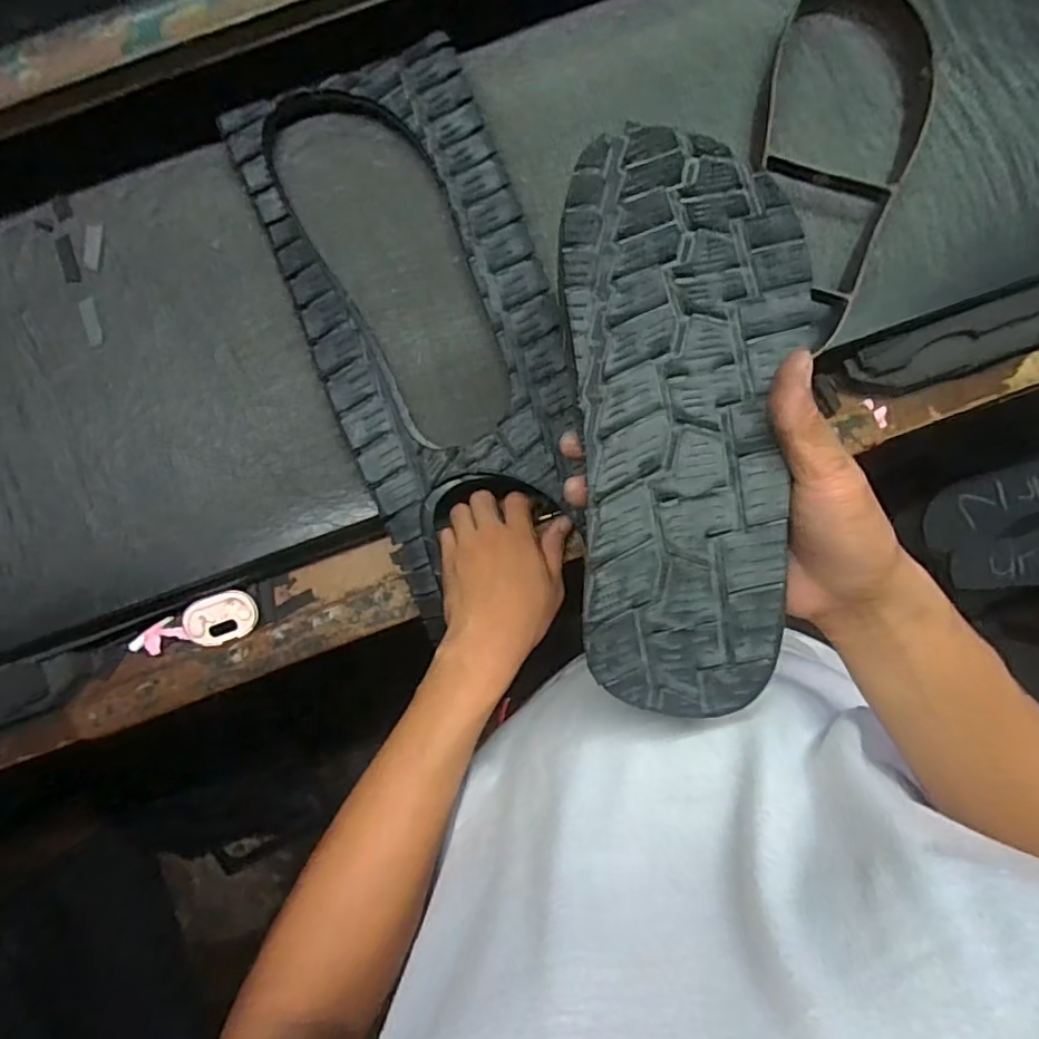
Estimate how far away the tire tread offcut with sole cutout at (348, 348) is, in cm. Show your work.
Endpoints: (228, 112), (436, 634)
Actual size ~ 42.4 cm
Apparent size = sqrt((436 - 228)**2 + (634 - 112)**2) = 562 px
Focal length ~ 620 px
Depth = focal length * actual size / apparent size = 620 * 42.4 / 562 = 46.8 cm
